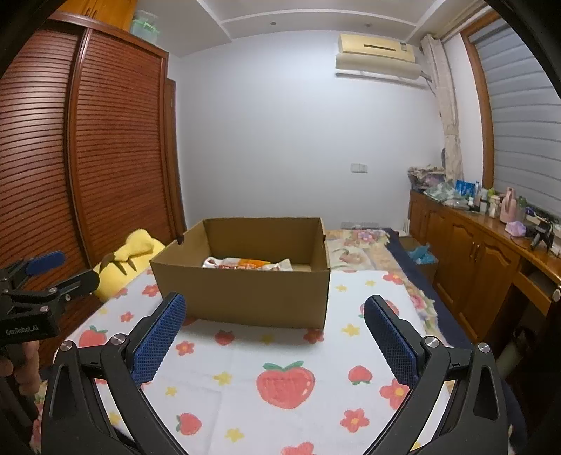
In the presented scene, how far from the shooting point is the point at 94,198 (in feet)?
2.337

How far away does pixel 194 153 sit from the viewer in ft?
7.135

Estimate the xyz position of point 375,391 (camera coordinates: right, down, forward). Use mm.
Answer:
(133, 213, 205)

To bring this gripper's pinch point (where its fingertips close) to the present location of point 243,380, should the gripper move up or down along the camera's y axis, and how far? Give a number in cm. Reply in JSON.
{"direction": "down", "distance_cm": 17.1}

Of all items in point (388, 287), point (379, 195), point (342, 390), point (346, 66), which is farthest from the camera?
point (379, 195)

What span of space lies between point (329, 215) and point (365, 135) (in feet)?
2.978

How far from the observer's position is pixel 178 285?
33.9 centimetres

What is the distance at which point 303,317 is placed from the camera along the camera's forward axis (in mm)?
327

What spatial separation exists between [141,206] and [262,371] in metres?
1.143

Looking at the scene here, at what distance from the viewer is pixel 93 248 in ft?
2.325

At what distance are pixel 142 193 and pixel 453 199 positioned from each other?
2195 millimetres

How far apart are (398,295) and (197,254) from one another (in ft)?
1.534

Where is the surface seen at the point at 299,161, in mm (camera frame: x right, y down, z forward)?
(238, -694, 2054)

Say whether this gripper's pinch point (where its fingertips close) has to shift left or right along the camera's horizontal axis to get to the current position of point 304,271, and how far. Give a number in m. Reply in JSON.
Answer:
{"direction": "right", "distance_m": 0.039}

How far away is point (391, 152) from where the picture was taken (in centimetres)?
185.4

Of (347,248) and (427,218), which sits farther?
(427,218)

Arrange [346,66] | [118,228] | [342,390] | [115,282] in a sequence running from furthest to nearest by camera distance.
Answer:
[346,66] → [118,228] → [115,282] → [342,390]

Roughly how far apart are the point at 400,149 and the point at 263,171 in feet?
4.777

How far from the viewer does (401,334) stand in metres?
0.071

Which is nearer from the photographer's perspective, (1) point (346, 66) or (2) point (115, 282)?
(2) point (115, 282)

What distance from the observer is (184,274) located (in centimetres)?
32.5

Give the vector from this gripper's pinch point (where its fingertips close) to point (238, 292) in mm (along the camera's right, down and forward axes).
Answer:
(-58, 57, 193)

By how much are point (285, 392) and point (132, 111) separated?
1.348m

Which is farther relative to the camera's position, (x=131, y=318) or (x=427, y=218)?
(x=427, y=218)

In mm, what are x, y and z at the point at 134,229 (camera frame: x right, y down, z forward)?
(-769, -15, 1004)

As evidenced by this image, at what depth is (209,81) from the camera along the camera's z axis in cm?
186.5

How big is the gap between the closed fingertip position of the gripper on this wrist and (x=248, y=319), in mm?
249
